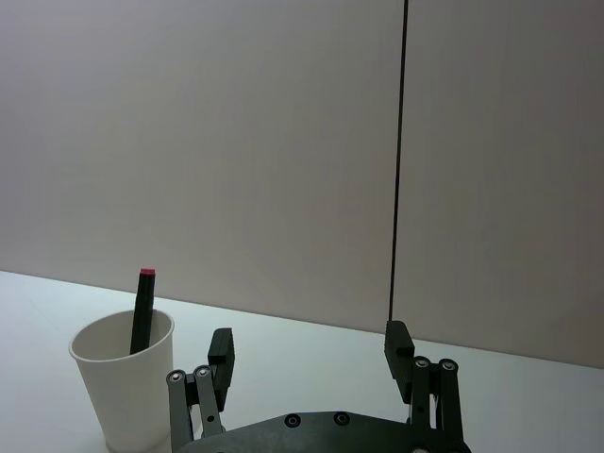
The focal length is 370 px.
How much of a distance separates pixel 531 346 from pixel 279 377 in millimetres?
314

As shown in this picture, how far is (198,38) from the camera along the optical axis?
1.633 ft

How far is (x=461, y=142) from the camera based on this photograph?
417mm

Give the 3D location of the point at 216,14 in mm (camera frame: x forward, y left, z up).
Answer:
(480, 107, 276)

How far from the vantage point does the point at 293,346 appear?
50.5 cm

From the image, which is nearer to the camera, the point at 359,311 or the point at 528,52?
the point at 528,52

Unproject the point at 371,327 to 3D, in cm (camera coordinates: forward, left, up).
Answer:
(52.9, -10.3, -14.3)

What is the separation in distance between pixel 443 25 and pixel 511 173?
0.175 m

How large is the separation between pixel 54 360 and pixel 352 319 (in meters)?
0.408

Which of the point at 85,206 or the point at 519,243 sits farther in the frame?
the point at 85,206

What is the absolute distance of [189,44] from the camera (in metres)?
0.505

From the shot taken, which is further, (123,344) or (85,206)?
(85,206)

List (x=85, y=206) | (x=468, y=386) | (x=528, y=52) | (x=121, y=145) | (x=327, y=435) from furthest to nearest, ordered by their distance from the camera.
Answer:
(x=85, y=206) > (x=121, y=145) > (x=468, y=386) > (x=528, y=52) > (x=327, y=435)

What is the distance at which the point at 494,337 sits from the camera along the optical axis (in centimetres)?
47.0

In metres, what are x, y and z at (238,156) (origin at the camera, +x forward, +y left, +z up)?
(0.529, 0.086, 0.100)

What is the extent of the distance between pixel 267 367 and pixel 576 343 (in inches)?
14.57

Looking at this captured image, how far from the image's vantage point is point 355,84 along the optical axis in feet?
1.460

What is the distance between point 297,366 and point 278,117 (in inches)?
12.67

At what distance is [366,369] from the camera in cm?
45.7

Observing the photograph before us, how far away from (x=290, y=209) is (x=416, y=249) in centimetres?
17.8

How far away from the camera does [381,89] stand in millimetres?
435

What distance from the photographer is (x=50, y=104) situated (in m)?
0.609

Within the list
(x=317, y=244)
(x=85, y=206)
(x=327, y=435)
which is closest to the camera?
(x=327, y=435)
